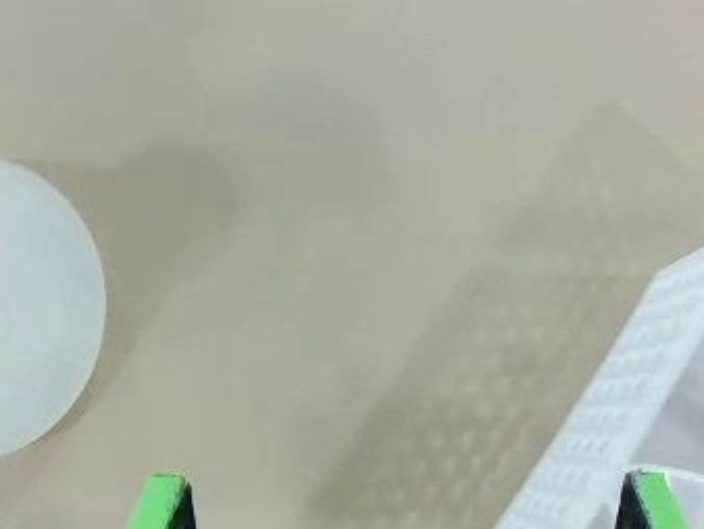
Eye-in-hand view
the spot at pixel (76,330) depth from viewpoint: 23.6 cm
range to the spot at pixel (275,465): 25.8 cm
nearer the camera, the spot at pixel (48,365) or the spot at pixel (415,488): the spot at pixel (48,365)
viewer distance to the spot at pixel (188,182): 26.8 cm
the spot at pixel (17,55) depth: 26.6 cm
